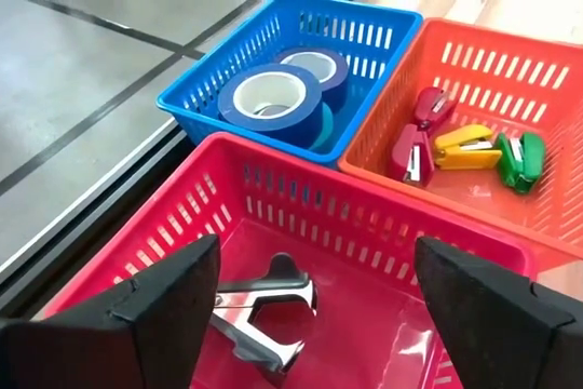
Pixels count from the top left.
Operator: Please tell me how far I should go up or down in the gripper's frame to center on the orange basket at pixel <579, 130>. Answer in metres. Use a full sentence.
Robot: The up/down move of the end effector in its own frame that lines it up with the orange basket at pixel <579, 130> is 0.025m up.
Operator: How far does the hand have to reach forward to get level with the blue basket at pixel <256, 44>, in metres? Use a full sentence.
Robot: The fingertips would draw even with the blue basket at pixel <256, 44> after a forward move of 0.187m.
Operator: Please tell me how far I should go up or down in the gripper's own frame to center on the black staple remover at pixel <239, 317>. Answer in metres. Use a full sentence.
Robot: The up/down move of the end effector in its own frame that lines it up with the black staple remover at pixel <239, 317> is 0.048m down.
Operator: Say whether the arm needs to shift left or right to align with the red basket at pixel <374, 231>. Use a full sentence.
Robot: To reach the red basket at pixel <374, 231>, the hand has to go right.
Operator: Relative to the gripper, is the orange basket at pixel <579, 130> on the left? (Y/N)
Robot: N
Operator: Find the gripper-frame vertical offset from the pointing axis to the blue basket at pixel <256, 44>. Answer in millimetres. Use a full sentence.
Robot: The gripper's vertical error to the blue basket at pixel <256, 44>, expressed in its own frame, is 74mm up.
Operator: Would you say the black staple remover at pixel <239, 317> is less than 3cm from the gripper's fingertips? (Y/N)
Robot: N
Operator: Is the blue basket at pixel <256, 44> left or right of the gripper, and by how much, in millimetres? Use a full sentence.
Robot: The TCP must translate sideways to align with the blue basket at pixel <256, 44>, by 36mm to the left.
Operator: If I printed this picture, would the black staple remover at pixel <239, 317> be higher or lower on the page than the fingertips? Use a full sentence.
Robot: The black staple remover at pixel <239, 317> is lower in the picture.
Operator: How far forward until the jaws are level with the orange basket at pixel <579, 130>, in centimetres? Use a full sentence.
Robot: Along the gripper's pointing direction, the orange basket at pixel <579, 130> lies ahead of the fingertips by 10.0cm.
